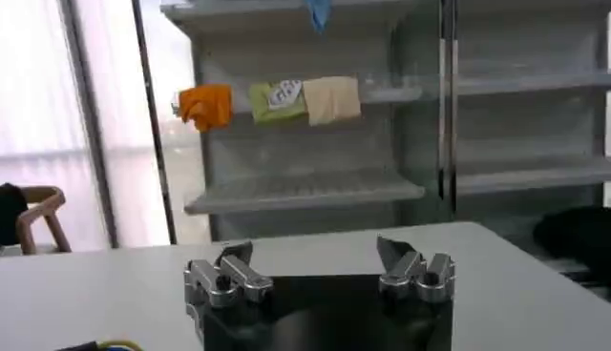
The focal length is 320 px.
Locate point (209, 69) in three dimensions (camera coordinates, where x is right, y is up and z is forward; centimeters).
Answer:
(-47.3, 53.3, 149.3)

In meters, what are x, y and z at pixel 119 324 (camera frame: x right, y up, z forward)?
(-0.237, -0.179, 0.391)

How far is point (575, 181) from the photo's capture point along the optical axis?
3.951ft

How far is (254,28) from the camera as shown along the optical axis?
4.338ft

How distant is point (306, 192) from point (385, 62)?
740 mm

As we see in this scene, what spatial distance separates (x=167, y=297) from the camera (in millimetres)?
447

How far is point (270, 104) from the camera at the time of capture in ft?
3.667

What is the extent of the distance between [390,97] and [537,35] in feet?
2.920

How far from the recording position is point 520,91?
3.788 feet

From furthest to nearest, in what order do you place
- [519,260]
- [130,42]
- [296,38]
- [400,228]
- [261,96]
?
[130,42]
[296,38]
[261,96]
[400,228]
[519,260]

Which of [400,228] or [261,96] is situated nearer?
[400,228]

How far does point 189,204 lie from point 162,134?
28.3cm

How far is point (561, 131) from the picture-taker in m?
1.505

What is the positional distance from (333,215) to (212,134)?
70.4 centimetres

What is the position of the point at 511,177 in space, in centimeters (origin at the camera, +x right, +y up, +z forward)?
(80.8, 1.5, 125.5)

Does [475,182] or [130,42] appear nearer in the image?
[475,182]

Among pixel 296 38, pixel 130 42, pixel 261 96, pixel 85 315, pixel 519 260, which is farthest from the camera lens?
pixel 130 42

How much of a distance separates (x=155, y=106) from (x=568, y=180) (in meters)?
1.529

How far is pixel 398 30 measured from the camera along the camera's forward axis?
1408mm

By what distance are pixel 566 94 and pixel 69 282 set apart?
196.1cm

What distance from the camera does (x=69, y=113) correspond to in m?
1.756

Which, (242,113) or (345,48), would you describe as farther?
(345,48)

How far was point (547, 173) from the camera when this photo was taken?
4.193 feet
